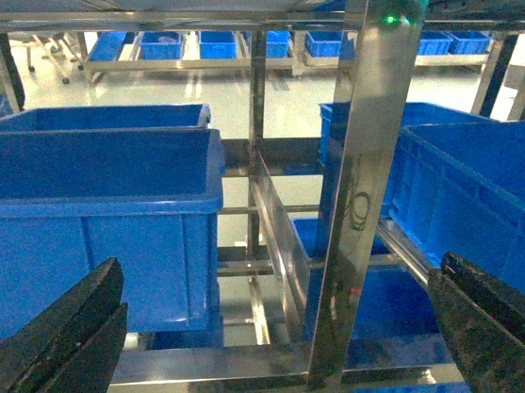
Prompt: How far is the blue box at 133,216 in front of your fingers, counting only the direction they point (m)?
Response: Estimated 0.232 metres.

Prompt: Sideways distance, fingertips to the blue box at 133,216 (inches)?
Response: It comes to 4.8 inches left.

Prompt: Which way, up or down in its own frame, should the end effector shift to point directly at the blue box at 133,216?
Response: Move the gripper down.

